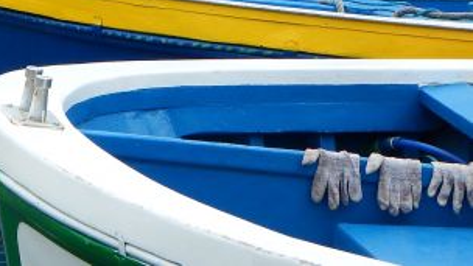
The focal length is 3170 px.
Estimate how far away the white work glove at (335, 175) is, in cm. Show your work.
Opposite edges: (332, 150), (332, 210)
Physical size ≈ 14.3 cm
Apparent size = 210 − 150 = 60 px
Depth = focal length × physical size / apparent size = 3170 × 14.3 / 60 = 755.5 cm
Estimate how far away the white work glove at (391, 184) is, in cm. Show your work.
Opposite edges: (393, 157), (393, 215)
Physical size ≈ 14.1 cm
Apparent size = 215 − 157 = 58 px
Depth = focal length × physical size / apparent size = 3170 × 14.1 / 58 = 770.6 cm
